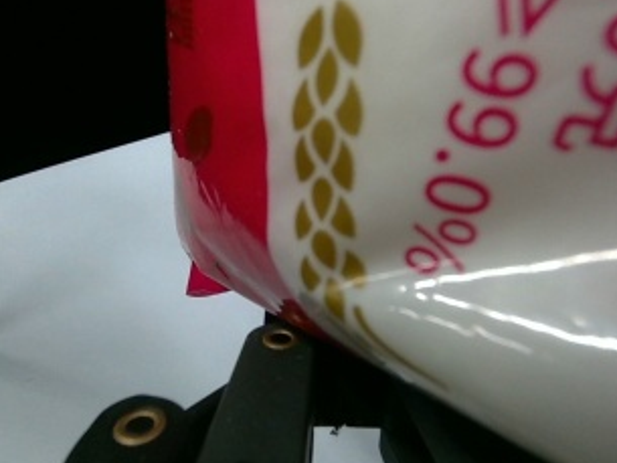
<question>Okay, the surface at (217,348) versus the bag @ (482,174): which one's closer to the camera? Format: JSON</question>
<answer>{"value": "bag @ (482,174)"}</answer>
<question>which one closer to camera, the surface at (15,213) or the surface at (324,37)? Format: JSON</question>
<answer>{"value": "surface at (324,37)"}</answer>
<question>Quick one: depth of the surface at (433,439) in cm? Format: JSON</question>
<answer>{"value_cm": 6.1}</answer>
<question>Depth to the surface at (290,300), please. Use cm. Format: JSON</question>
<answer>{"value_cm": 7.4}</answer>
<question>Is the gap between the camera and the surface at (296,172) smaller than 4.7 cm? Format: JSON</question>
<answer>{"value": false}</answer>
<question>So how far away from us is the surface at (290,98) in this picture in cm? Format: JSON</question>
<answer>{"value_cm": 6.2}</answer>
